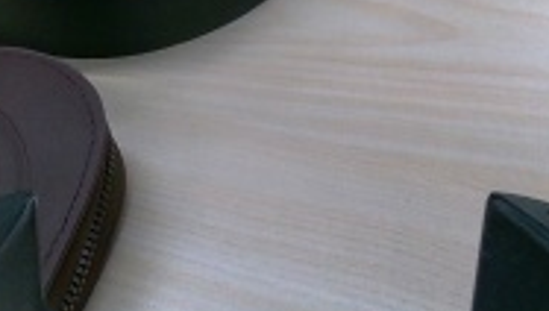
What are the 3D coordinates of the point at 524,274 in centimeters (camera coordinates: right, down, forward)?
(3.3, 1.6, 9.0)

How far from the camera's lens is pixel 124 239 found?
0.582 feet

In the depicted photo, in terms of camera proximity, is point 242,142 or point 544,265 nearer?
point 544,265

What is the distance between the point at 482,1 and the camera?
0.716 ft

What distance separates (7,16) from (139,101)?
0.06 meters

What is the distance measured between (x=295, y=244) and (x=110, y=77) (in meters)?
0.09

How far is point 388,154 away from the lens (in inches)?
7.31

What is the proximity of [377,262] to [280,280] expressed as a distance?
0.082ft

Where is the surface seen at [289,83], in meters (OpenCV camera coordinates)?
(0.004, -0.023, 0.206)

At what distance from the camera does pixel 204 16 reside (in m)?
0.22

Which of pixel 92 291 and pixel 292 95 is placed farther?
pixel 292 95

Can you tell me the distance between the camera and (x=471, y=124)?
18.9cm

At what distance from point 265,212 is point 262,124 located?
0.03 m

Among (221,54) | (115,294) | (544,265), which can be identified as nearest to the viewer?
(544,265)

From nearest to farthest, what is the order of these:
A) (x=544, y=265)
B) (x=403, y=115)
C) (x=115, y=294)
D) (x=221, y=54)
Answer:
(x=544, y=265)
(x=115, y=294)
(x=403, y=115)
(x=221, y=54)

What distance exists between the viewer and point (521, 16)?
213 millimetres

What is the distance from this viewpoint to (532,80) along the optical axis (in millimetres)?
196

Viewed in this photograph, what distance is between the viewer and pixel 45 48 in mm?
225

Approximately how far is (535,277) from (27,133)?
12.6 centimetres

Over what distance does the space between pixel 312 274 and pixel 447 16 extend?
102 mm

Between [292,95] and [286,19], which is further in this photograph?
[286,19]

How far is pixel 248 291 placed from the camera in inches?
6.45

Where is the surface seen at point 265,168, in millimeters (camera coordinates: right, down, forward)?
(-3, 4, 187)
